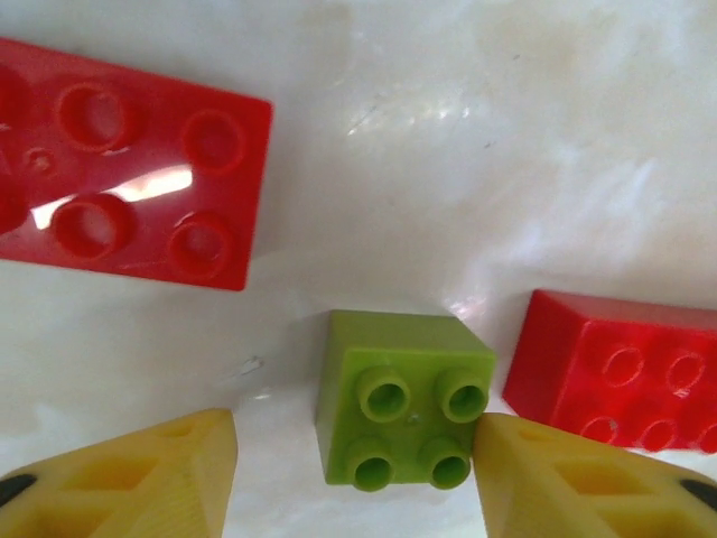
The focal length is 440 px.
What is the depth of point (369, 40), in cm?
8.4
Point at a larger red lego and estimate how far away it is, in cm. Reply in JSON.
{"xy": [132, 168], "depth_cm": 6.5}
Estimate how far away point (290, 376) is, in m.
0.102
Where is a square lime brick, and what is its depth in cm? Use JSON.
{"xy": [404, 378], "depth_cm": 8.7}
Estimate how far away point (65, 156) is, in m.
0.063
